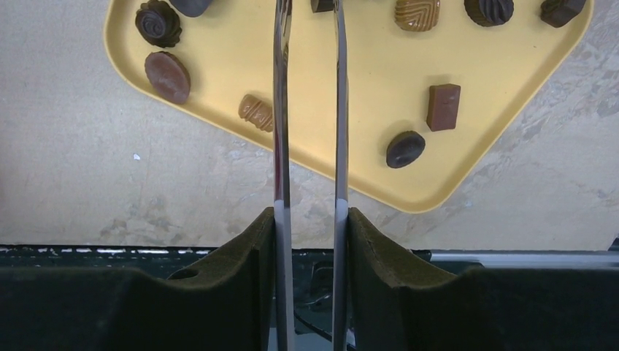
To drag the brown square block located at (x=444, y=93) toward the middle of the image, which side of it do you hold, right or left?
Left.

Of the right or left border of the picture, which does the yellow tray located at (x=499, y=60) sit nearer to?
Right.

